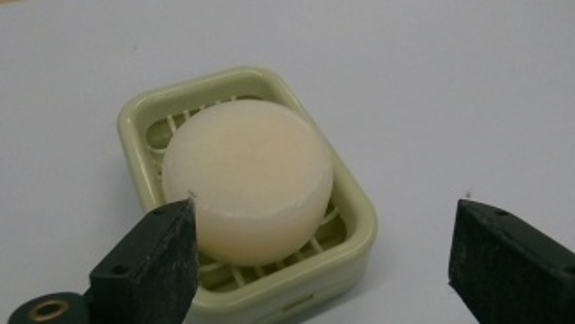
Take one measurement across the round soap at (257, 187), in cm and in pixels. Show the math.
Real size ~ 6.8 cm
Edges: (204, 109), (298, 248)
Size in pixels = sqrt((298 - 204)**2 + (248 - 109)**2) = 168 px
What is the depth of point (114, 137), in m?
0.215
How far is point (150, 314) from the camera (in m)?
0.068
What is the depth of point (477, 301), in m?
0.088
